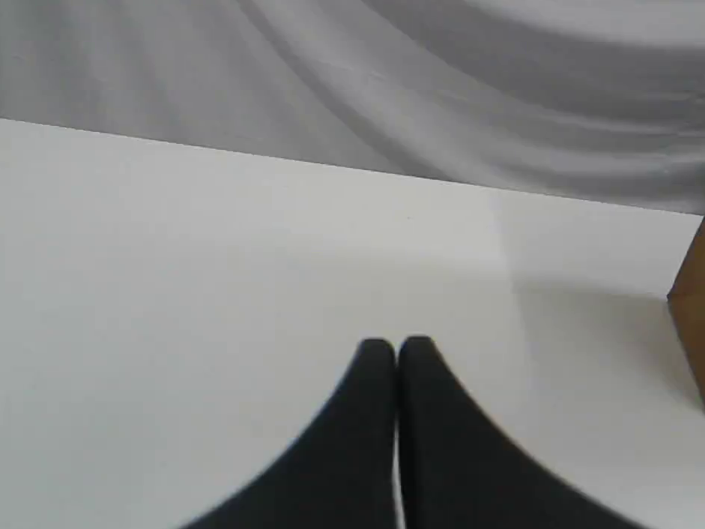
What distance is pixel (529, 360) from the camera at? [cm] 32.3 centimeters
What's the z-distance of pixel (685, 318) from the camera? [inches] 13.9 inches
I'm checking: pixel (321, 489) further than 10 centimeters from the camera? no
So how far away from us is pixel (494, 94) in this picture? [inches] 25.3 inches
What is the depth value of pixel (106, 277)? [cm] 33.7 centimeters
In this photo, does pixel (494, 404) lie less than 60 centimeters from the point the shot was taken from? yes
